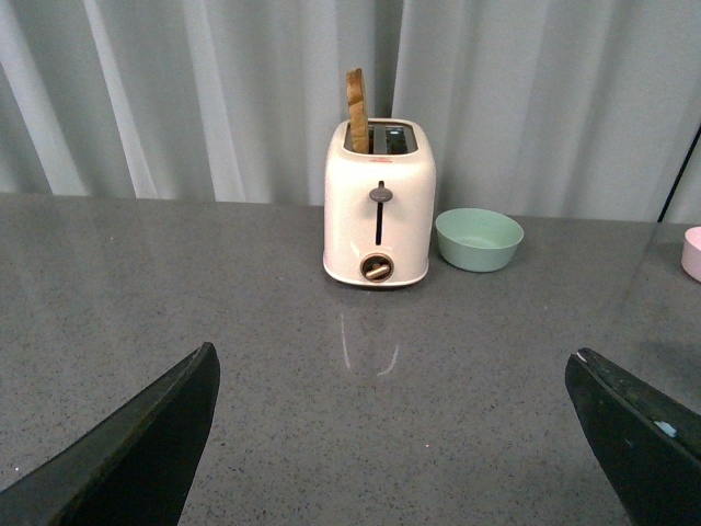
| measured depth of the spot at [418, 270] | 0.542 m. |
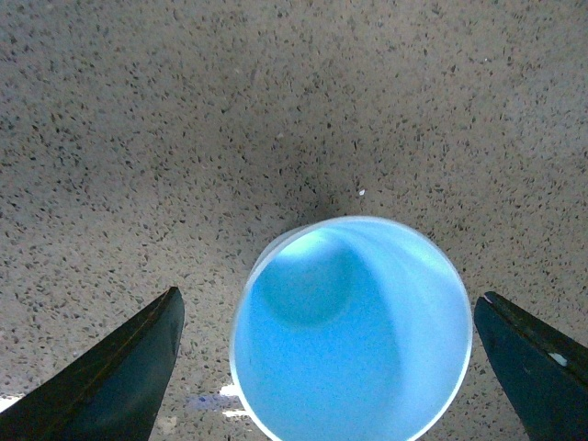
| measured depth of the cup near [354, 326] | 0.175 m. |
